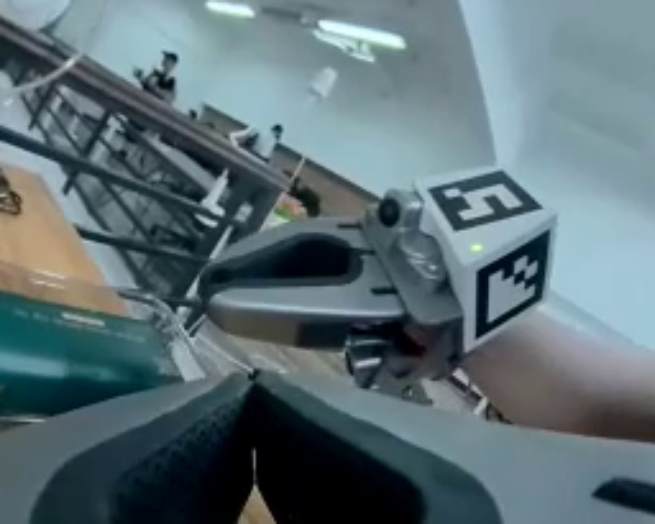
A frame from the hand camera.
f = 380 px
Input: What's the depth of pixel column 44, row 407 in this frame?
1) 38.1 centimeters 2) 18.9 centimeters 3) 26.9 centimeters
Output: 2
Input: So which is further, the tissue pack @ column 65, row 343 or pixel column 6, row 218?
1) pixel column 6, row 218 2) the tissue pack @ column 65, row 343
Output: 1
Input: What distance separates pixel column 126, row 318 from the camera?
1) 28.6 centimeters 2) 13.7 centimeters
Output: 1
